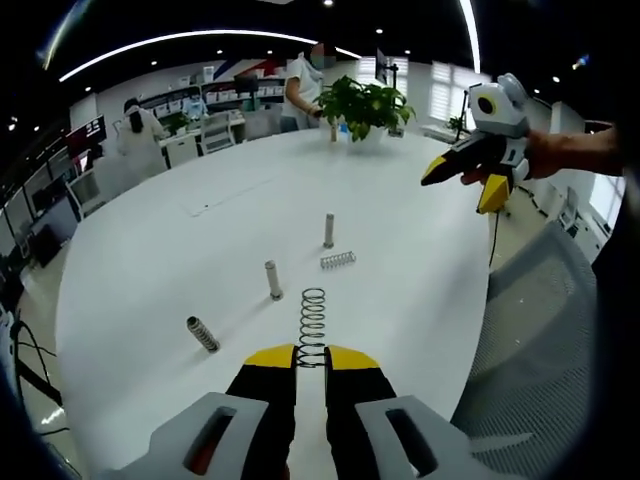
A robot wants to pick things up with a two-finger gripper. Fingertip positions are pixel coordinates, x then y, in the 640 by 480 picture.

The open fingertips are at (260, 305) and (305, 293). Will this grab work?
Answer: No

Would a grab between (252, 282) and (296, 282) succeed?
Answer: Yes

